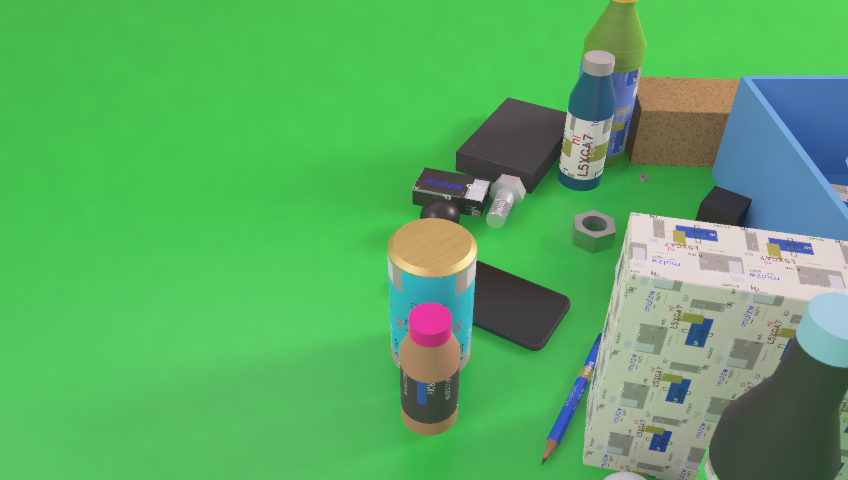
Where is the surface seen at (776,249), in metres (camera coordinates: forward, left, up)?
(0.426, -0.207, -0.006)

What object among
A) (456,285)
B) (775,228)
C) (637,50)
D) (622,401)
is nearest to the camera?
(622,401)

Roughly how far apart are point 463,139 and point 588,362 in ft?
1.20

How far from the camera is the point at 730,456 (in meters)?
0.38

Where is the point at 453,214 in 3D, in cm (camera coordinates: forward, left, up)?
(70.6, -2.9, 2.5)

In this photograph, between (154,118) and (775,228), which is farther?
(154,118)

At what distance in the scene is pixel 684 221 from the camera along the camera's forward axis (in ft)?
1.46

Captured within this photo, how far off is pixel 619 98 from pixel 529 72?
25.8cm

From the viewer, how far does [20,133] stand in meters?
0.88

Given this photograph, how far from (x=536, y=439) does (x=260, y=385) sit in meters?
0.22

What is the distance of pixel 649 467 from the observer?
0.51 meters

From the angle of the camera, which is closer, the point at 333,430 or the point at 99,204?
the point at 333,430

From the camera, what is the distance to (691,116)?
2.578ft

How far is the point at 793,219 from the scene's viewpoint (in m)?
0.64

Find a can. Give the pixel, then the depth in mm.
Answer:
[432, 277], 510 mm

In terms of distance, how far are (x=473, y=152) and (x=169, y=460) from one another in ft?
1.45

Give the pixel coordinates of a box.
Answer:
[453, 190]

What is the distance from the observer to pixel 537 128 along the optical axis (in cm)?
83.8

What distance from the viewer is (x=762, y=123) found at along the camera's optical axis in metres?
0.69
